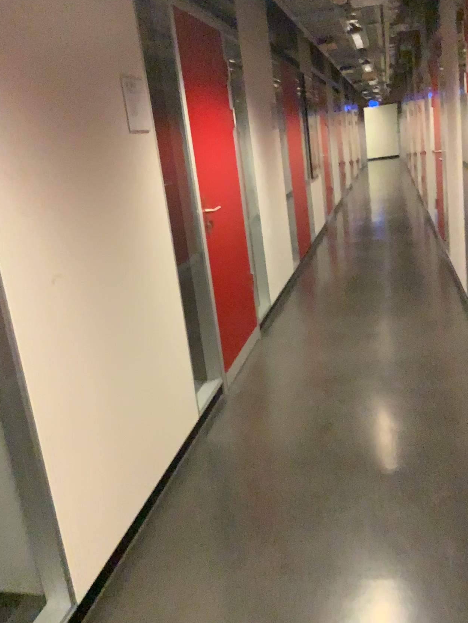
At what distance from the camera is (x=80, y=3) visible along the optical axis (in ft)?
6.70

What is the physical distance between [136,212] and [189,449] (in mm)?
1171

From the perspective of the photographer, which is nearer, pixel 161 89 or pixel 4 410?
pixel 4 410

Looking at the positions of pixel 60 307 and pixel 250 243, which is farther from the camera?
pixel 250 243

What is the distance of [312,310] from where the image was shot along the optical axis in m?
4.81

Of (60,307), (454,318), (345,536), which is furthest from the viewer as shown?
(454,318)

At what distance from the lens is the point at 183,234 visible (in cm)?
313

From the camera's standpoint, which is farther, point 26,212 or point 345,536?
point 345,536

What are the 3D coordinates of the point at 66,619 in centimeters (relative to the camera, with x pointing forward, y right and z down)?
(183, -50, 93)

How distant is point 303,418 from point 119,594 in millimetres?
1333

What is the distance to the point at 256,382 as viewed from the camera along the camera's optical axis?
11.8 ft

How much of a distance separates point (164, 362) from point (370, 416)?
1.09m

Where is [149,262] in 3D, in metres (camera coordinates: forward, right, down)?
(2.53, -0.36, -0.21)

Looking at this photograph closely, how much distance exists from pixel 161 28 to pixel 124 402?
1.88 m

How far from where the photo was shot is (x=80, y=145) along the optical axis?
2.02 metres

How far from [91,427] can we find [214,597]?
67cm

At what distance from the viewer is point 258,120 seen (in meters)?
4.69

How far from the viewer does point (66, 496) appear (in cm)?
183

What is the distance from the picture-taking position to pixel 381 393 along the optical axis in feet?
10.5

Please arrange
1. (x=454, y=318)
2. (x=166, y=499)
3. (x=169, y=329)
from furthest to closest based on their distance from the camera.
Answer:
(x=454, y=318) > (x=169, y=329) > (x=166, y=499)

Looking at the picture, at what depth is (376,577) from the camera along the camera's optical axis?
1.92 meters

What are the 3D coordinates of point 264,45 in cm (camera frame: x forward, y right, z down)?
(490, 25, -222)

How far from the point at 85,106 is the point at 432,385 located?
2.25m
